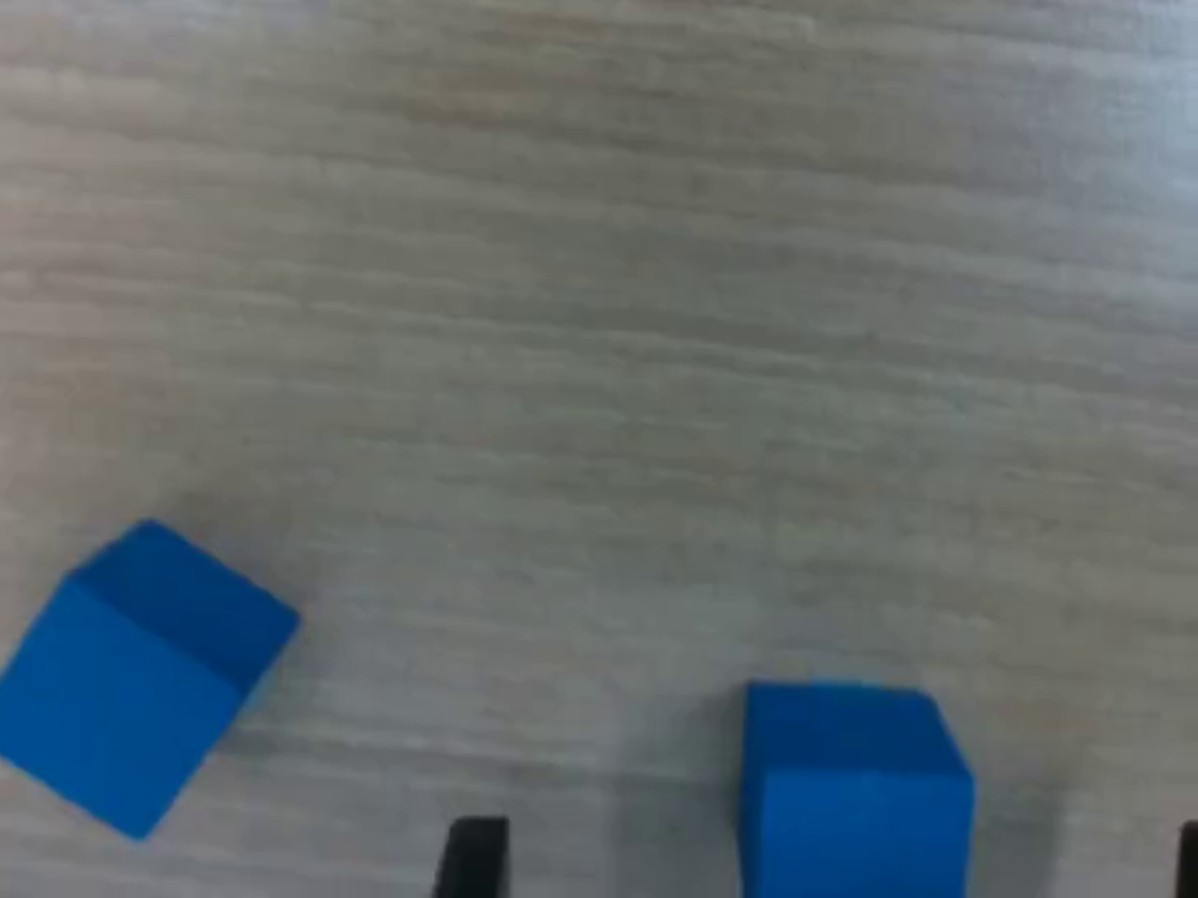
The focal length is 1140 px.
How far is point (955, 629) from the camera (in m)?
0.161
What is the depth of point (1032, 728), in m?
0.165
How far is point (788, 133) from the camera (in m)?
0.147
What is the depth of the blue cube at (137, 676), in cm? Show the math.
Actual size: about 2.5 cm
Edge pixels: (44, 611), (220, 734)
Size in pixels = sqrt((220 - 44)^2 + (734 - 611)^2) = 215 px
Depth = focal length * actual size / size in pixels = 1140 * 2.5 / 215 = 13.3 cm
